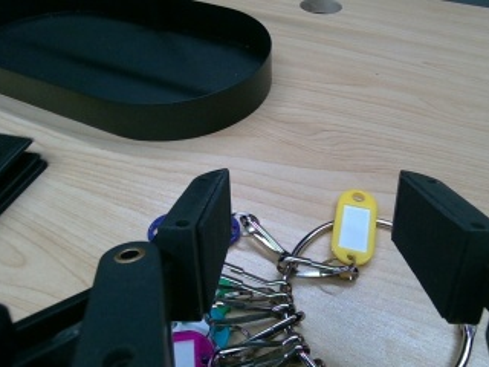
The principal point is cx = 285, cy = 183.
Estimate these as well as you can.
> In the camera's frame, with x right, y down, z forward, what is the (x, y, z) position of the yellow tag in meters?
(0.038, 0.015, 0.178)
